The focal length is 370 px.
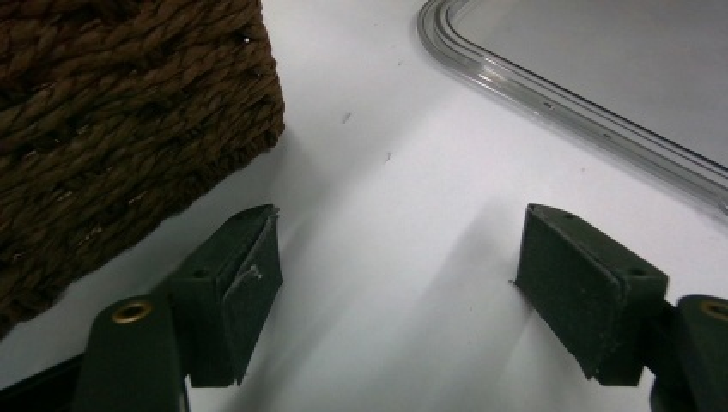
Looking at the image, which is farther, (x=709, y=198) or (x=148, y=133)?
(x=709, y=198)

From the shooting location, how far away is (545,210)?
0.085 meters

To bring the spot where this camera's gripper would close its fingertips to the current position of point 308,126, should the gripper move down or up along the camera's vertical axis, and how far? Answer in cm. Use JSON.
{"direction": "up", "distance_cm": 3.5}

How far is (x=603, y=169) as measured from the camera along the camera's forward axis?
12.2 cm

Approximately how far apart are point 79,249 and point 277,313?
0.167ft

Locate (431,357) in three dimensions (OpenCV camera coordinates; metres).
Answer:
(0.017, 0.038, 0.093)

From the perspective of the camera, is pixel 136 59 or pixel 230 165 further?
pixel 230 165

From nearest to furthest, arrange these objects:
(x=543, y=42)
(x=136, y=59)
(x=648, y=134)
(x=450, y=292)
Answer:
(x=136, y=59) → (x=450, y=292) → (x=648, y=134) → (x=543, y=42)

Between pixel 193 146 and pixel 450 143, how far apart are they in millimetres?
80

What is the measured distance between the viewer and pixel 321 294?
10.1 centimetres

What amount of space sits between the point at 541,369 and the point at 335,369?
2.02 inches

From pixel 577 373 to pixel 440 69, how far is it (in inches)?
4.37

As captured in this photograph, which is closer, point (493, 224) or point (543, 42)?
point (493, 224)

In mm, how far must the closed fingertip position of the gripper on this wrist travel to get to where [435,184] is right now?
20

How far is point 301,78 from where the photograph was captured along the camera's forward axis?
142 millimetres

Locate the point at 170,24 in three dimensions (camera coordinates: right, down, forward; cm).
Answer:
(-4.0, -3.7, 7.6)

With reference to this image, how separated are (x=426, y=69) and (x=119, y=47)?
0.344 feet

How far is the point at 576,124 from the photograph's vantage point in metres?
0.130

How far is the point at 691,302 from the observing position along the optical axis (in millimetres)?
61

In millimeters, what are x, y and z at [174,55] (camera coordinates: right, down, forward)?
(-42, -33, 81)

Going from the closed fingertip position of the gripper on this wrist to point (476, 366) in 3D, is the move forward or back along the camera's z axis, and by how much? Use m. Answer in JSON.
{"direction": "back", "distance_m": 0.021}

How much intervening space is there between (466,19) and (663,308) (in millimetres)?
138

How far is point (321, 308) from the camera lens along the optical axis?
9.9 centimetres

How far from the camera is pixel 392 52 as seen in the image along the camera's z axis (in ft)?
0.493

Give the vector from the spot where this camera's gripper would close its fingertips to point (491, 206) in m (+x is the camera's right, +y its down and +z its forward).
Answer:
(0.030, -0.007, 0.002)

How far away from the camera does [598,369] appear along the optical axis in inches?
2.66

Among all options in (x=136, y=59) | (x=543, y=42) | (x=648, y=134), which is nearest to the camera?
(x=136, y=59)
